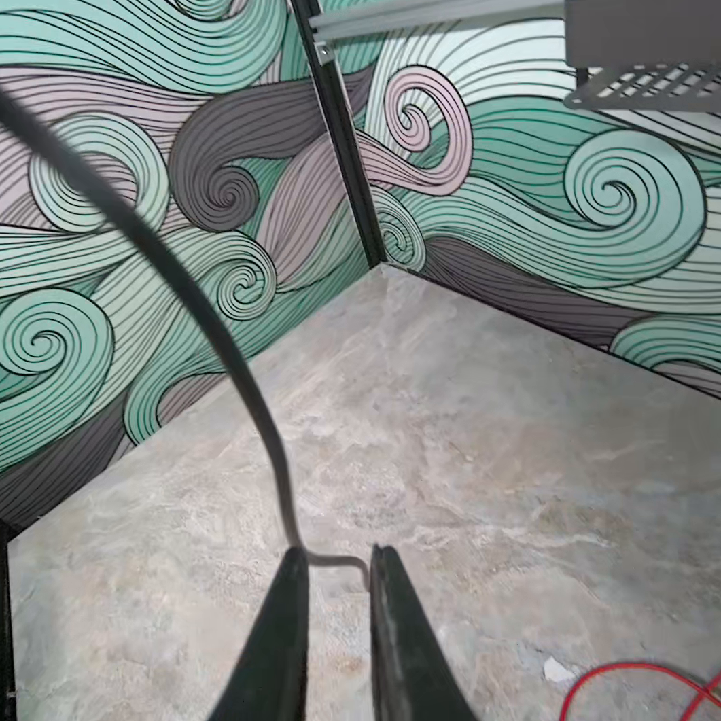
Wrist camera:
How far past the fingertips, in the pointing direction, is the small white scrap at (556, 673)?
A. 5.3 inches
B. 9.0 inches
A.
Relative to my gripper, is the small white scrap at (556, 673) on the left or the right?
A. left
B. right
B.
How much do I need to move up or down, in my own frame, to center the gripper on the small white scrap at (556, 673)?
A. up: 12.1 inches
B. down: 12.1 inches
B.
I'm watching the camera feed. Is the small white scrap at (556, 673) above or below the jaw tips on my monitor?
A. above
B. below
B.
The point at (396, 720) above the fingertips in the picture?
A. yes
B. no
B.
